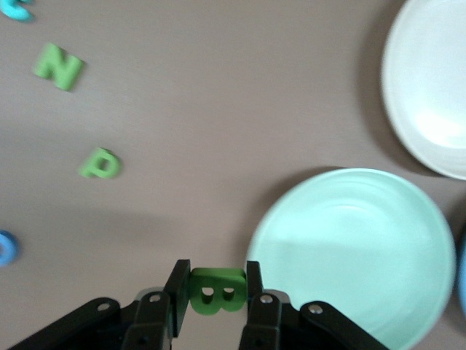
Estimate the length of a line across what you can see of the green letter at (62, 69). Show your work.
Real size ≈ 3.8 cm
Edges: (40, 56), (77, 77)
Size in the image = sqrt((77 - 40)^2 + (77 - 56)^2) = 43 px
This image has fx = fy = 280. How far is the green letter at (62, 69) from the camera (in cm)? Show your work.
Distance = focal length * real size / size in the image = 280 * 3.8 / 43 = 24.7 cm
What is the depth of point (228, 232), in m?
0.28
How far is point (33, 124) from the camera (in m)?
0.26
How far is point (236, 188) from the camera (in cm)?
27.4
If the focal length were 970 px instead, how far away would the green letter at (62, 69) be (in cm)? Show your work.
Distance = focal length * real size / size in the image = 970 * 3.8 / 43 = 85.7 cm
